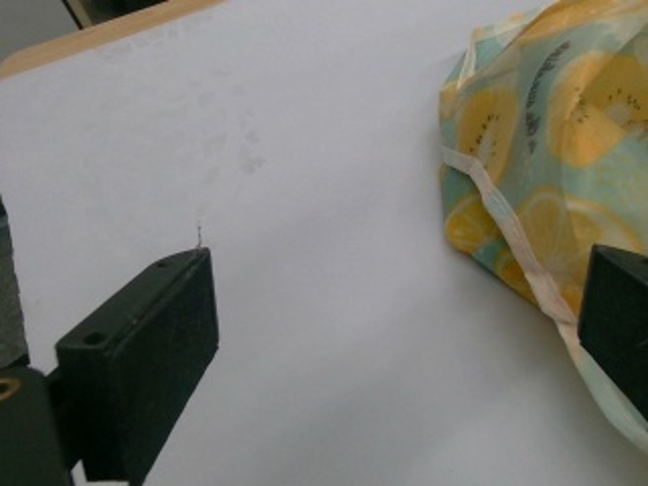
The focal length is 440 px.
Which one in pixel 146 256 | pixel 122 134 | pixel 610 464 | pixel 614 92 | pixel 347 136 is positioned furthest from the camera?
pixel 122 134

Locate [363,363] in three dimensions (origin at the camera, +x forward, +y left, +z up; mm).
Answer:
(164, -15, -45)

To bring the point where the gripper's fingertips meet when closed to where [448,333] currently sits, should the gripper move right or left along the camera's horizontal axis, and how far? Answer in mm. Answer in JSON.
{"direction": "right", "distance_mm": 31}

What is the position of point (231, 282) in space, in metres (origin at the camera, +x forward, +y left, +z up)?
(0.194, 0.040, -0.017)

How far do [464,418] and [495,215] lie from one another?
2.85 inches

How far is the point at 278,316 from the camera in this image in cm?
18.1

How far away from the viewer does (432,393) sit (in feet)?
0.505

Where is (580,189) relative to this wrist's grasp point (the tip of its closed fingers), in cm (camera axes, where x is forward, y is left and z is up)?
(1.3, -5.9, 2.4)

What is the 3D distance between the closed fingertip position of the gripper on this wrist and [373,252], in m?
0.081

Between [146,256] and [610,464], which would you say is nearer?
[610,464]

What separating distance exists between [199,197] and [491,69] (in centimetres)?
14.8

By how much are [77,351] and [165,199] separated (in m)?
0.176

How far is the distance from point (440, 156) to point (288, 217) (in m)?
0.084

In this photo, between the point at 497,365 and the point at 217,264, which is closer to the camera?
the point at 497,365

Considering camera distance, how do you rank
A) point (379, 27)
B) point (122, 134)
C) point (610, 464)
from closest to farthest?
point (610, 464) → point (122, 134) → point (379, 27)

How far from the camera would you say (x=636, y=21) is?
137mm

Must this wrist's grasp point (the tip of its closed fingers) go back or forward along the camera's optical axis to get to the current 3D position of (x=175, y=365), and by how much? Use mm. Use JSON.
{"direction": "back", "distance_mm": 31}

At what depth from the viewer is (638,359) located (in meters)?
0.077

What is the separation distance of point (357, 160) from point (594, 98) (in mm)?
109

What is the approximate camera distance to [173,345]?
0.081 m

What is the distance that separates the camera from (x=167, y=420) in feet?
0.258

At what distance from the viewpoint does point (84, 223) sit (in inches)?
8.90

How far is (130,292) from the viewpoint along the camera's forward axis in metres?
0.079

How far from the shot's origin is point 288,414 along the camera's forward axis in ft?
0.516

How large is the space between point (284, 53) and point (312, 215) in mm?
144

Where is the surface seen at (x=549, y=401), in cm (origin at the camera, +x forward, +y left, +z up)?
(14.6, -7.8, -5.5)

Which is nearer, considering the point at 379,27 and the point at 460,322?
the point at 460,322
